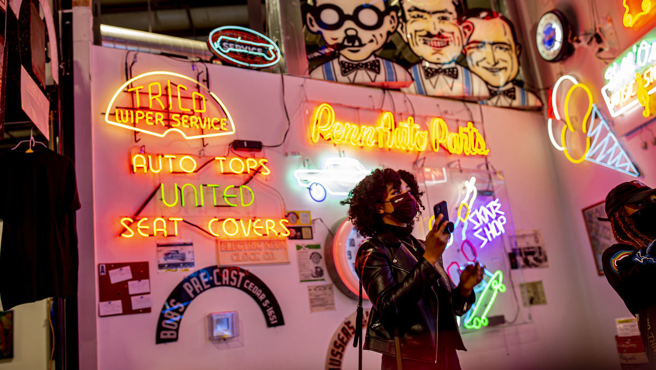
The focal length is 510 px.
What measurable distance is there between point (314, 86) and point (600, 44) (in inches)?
129

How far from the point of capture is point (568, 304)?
6109 mm

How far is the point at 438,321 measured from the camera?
248cm

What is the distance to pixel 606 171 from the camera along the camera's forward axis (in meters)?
5.80

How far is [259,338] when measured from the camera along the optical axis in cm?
439

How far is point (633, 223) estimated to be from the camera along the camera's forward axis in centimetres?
292

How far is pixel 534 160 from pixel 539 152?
0.52 ft

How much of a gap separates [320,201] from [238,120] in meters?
1.13

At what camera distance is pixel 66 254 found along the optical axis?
11.1ft

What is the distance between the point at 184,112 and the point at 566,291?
15.9 feet

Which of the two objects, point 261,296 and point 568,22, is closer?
point 261,296

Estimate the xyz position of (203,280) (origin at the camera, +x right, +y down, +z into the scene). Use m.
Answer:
(-1.06, 0.80, 4.32)

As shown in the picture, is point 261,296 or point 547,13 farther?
point 547,13

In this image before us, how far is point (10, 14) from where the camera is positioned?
9.16 feet

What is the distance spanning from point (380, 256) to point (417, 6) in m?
4.80

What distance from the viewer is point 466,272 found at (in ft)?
8.68

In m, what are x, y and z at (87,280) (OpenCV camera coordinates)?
(-1.84, 0.73, 3.90)

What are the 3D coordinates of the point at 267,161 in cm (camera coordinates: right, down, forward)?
(-59, -22, 491)

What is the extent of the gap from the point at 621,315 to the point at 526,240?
4.15ft

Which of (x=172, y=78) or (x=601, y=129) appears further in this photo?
(x=601, y=129)

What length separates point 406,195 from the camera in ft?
9.07
